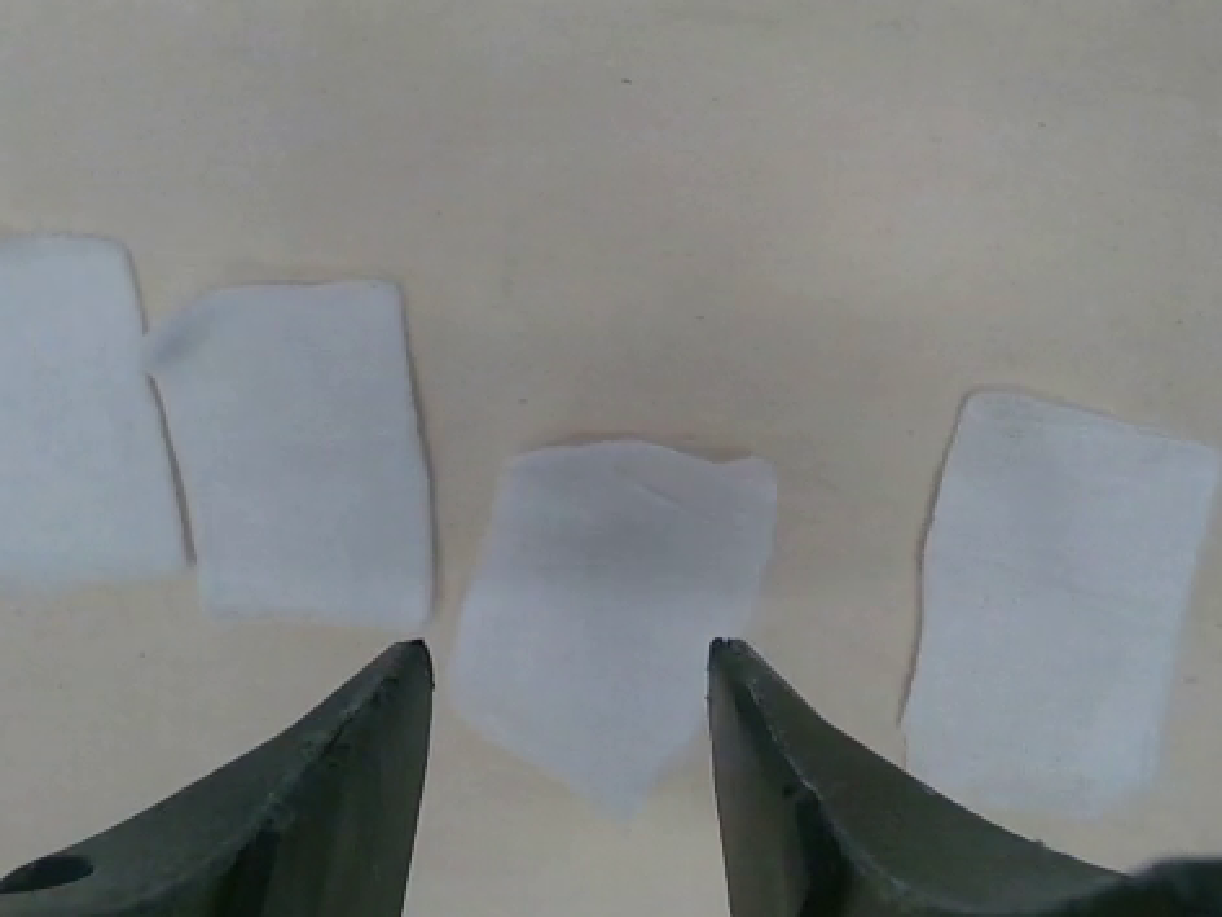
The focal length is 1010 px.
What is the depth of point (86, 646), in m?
0.21
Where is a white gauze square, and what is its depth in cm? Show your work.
Pixel: (1067, 514)
Edges: (925, 585), (1176, 639)
Apparent size = √((1176 − 925)² + (639 − 585)²) = 257 px
Real size ≈ 4.6 cm
Depth = focal length × real size / apparent size = 1010 × 4.6 / 257 = 18.1 cm
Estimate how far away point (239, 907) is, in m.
0.07
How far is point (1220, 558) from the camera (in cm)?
17.4
